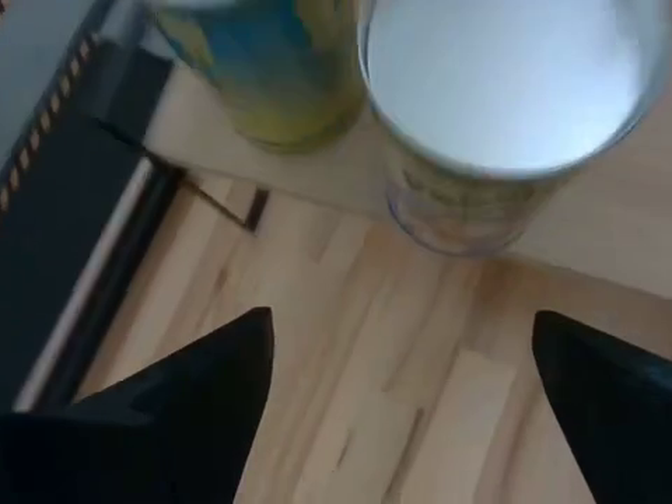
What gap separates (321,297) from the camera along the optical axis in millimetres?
344

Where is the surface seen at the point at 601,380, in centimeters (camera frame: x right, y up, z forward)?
(4.8, -2.3, 7.8)

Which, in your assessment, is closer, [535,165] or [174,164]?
[535,165]

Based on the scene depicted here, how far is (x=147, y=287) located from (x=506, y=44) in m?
0.339

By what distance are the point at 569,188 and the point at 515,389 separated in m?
0.175

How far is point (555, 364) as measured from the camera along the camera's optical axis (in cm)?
9.4

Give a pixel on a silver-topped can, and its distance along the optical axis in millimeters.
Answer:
(510, 84), 93 millimeters

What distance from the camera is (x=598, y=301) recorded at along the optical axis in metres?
0.308

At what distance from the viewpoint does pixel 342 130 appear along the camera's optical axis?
0.676 feet

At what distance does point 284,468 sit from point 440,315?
0.155 meters

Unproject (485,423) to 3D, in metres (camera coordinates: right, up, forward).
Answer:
(0.104, -0.119, 0.306)

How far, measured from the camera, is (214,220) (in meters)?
0.371

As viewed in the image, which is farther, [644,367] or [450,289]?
[450,289]

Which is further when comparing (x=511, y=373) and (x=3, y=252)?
(x=3, y=252)

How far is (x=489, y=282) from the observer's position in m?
0.324

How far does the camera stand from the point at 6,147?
406mm

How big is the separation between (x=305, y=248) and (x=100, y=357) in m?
0.181

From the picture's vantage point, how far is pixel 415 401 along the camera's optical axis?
1.040 ft
